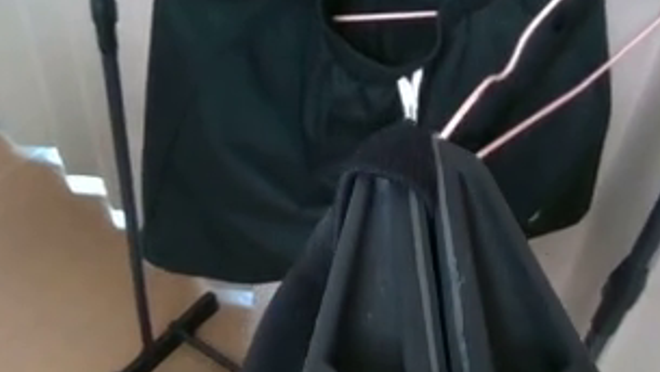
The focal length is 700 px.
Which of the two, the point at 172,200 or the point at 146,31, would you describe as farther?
the point at 146,31

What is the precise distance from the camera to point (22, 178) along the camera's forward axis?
1.921 m

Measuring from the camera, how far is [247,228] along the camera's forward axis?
77.0 centimetres

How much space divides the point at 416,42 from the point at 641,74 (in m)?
0.303

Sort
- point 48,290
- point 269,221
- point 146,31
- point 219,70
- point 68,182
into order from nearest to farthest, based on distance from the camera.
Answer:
point 219,70 < point 269,221 < point 146,31 < point 48,290 < point 68,182

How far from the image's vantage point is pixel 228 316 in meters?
1.623

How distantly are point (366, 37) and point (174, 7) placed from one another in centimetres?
18.1

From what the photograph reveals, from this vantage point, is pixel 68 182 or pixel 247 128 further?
pixel 68 182

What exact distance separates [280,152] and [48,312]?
3.596 ft

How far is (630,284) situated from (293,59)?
38.4cm

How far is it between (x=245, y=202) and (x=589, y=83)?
38.8 cm

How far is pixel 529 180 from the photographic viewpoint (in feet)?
2.633

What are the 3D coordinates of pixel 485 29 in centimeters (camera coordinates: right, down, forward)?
(15.4, -15.3, 68.1)

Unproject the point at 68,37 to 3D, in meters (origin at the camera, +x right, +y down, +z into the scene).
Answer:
(-0.539, -0.309, 1.505)

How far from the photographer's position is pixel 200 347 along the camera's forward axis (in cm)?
154.7

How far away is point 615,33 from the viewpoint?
75.9 cm

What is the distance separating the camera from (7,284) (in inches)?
65.06

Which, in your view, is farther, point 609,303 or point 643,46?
point 643,46

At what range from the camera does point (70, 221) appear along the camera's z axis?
1.818 metres

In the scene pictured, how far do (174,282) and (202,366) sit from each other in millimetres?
241

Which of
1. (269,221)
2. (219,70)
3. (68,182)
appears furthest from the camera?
(68,182)

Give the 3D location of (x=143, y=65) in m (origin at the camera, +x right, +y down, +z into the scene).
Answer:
(-0.351, -0.230, 1.380)

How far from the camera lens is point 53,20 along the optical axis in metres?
1.500
